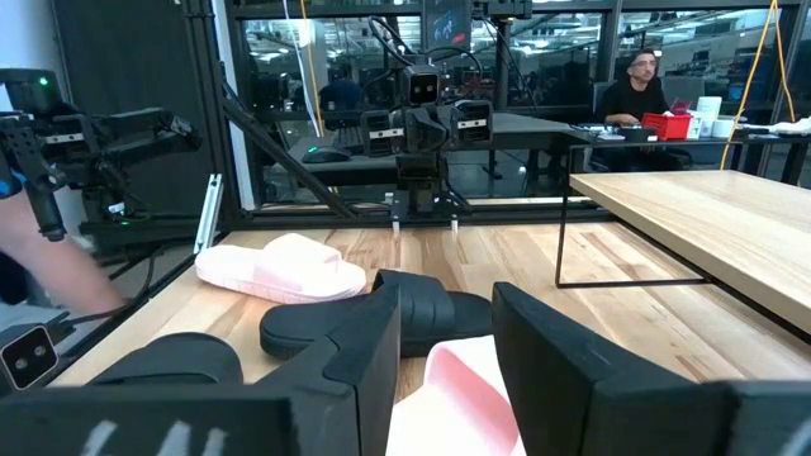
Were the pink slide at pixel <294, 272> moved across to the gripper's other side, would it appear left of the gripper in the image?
No

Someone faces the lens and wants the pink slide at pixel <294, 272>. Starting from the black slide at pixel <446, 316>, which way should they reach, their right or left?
Right

